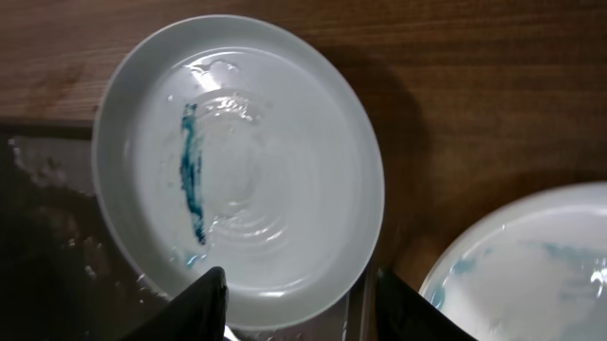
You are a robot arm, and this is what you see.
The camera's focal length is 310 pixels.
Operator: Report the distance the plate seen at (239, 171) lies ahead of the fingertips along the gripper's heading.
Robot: Roughly 10.3 cm.
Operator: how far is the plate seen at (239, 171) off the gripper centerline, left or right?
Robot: Left 3.9 cm.
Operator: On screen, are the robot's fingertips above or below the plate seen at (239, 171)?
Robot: Below.
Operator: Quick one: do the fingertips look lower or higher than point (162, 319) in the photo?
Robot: Higher.
